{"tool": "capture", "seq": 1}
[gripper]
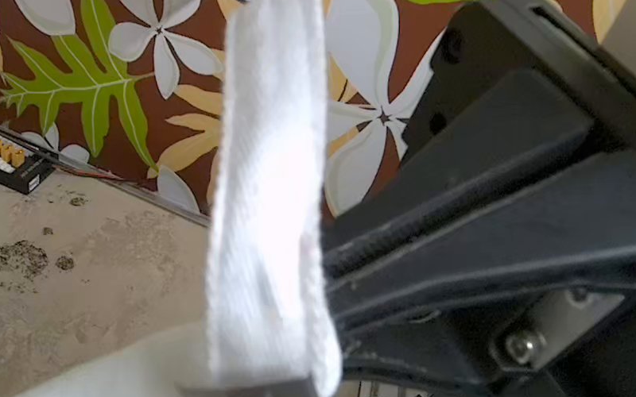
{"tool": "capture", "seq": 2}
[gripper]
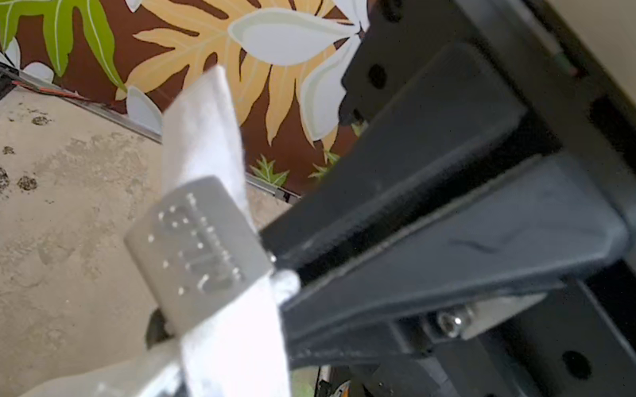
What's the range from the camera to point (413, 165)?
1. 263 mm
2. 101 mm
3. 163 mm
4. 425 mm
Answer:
2
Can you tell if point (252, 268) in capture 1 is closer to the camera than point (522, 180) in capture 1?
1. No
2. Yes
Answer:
2
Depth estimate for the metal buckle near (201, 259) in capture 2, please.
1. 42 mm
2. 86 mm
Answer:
2
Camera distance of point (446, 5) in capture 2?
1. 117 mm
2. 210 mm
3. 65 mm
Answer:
1
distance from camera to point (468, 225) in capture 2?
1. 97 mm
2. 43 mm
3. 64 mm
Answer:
1
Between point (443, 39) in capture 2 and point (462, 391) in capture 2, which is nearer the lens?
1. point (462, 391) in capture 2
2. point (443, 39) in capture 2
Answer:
2
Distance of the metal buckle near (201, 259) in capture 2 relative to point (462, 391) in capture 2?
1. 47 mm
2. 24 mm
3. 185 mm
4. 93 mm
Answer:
4
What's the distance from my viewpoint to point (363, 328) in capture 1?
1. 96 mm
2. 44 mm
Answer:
1
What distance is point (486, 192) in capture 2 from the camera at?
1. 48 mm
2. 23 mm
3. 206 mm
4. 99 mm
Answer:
4
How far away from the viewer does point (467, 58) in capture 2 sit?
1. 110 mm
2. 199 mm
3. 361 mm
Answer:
1
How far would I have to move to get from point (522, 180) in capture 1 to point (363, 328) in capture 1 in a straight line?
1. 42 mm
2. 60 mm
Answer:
1
